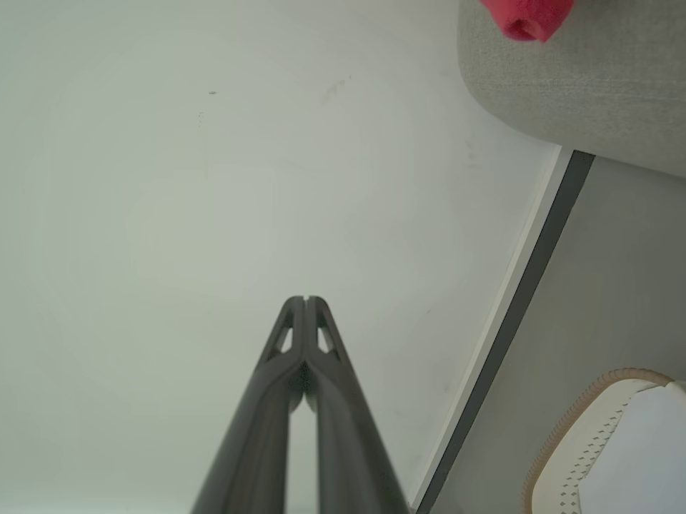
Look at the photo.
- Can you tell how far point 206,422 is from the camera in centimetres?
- 70.9 cm
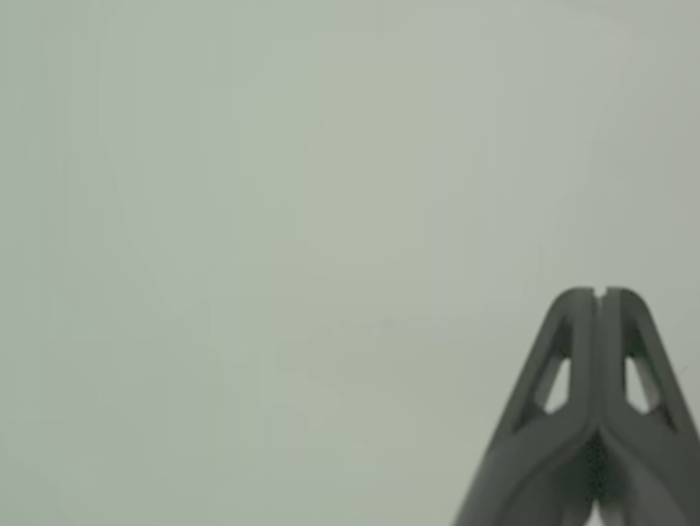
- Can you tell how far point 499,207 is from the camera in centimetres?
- 58.2 cm
